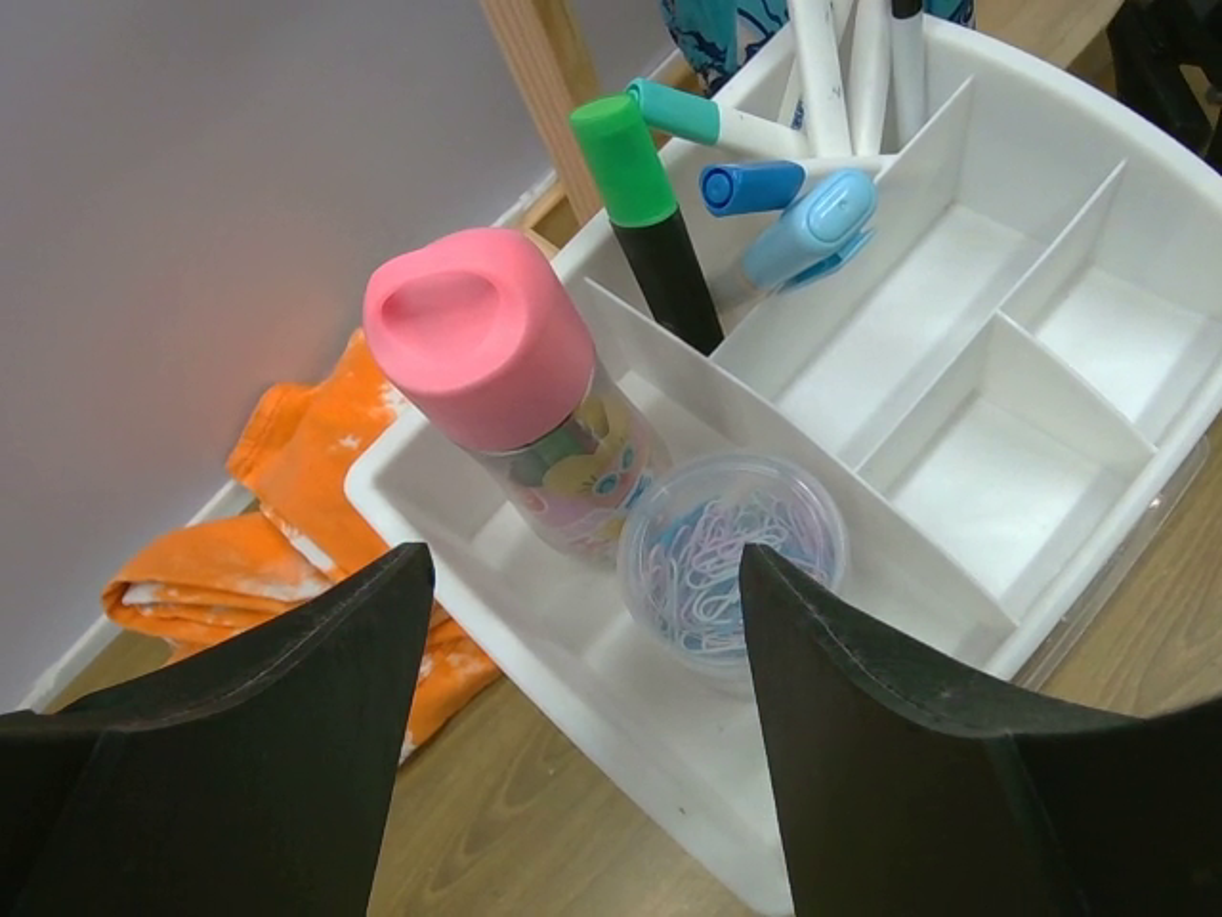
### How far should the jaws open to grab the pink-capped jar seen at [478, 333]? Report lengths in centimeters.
3.9

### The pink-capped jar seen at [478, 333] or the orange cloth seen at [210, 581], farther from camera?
orange cloth

